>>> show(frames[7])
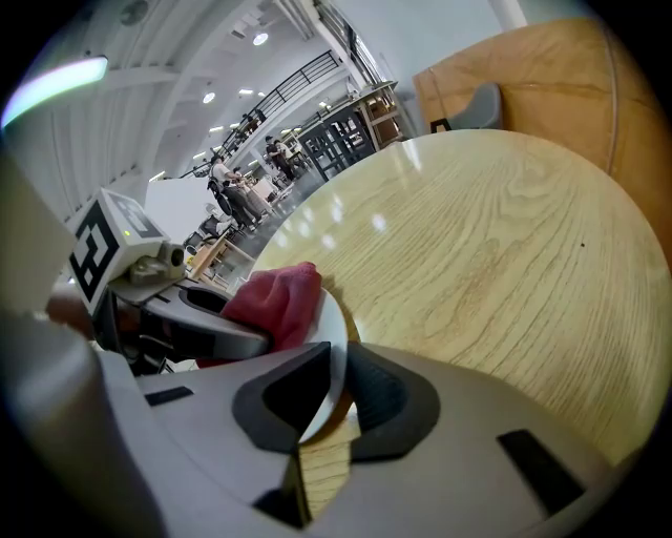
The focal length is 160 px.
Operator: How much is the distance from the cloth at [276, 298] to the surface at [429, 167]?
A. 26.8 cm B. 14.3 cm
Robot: A.
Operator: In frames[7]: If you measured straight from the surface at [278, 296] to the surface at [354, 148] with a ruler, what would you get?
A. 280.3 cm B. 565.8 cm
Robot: A.
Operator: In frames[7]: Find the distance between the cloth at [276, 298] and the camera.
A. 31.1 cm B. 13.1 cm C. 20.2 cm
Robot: B.
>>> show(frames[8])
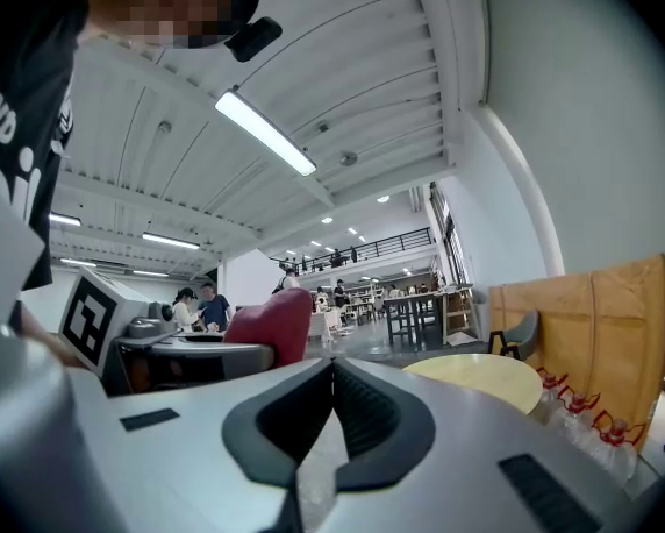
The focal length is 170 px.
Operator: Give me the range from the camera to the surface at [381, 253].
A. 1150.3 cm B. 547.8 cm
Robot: B.
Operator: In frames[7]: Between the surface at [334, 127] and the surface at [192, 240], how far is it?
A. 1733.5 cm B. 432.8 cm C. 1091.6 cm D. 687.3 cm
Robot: B.
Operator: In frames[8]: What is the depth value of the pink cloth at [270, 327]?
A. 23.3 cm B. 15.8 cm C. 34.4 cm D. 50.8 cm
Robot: B.
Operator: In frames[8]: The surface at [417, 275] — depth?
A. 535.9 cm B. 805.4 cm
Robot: A.
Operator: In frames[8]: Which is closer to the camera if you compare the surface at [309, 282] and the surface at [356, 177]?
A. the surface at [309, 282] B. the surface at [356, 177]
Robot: B.
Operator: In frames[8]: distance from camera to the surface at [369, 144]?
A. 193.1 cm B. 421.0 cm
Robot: A.
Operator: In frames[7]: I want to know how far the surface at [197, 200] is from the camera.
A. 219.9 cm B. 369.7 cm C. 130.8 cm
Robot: B.
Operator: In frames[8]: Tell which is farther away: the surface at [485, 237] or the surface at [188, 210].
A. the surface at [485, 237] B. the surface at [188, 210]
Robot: B.
